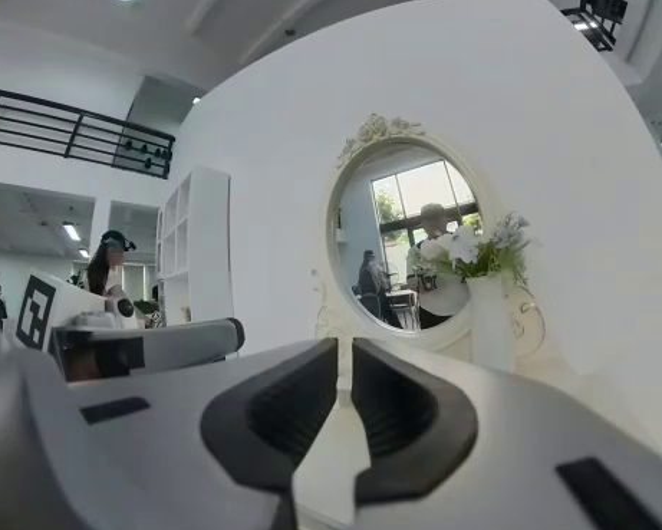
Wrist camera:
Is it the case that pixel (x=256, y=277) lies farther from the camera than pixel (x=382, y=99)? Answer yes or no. yes
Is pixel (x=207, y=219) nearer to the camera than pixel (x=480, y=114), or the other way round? pixel (x=480, y=114)
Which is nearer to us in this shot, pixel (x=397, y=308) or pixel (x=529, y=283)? pixel (x=529, y=283)
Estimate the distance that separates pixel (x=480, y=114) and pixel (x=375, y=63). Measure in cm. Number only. 45.6
